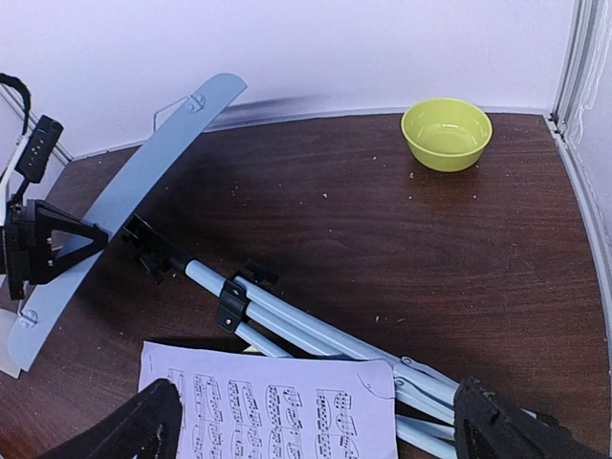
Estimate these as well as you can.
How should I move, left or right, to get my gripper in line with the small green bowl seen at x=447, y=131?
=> right
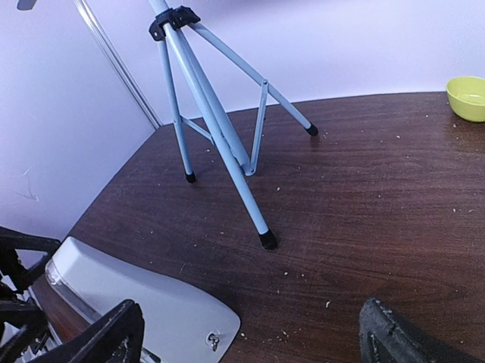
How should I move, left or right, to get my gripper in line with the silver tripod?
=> left
